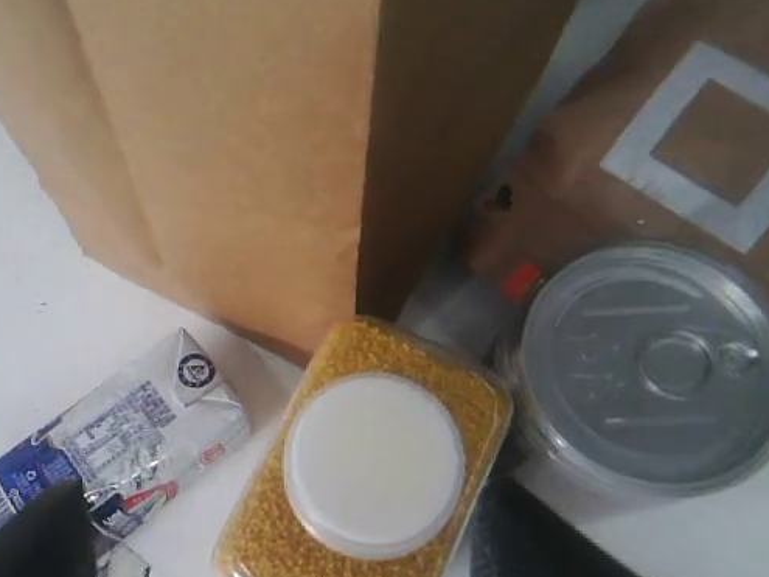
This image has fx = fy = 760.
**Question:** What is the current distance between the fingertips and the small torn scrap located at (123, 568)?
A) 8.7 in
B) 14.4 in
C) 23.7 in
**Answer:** A

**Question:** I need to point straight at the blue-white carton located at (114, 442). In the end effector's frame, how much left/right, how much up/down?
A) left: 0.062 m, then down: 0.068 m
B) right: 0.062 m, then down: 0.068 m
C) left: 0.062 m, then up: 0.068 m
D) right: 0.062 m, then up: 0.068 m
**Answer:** A

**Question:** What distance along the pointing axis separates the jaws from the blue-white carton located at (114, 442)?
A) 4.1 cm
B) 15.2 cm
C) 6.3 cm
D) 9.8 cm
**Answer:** B

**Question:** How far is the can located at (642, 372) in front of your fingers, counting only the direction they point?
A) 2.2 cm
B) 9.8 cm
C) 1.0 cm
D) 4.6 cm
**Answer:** B

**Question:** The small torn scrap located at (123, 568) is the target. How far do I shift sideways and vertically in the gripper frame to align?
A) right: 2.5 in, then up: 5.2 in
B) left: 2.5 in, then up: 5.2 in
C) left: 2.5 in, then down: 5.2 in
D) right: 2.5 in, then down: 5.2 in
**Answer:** C

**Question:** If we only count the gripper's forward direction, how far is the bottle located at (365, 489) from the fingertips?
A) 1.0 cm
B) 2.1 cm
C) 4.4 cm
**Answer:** C

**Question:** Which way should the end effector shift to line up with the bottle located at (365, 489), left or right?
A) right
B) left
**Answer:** A

